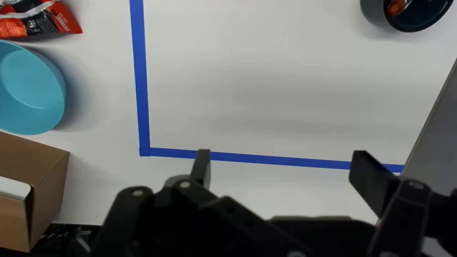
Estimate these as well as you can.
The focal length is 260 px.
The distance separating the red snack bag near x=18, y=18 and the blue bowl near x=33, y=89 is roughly 144 mm.
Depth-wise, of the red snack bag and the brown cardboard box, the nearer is the red snack bag.
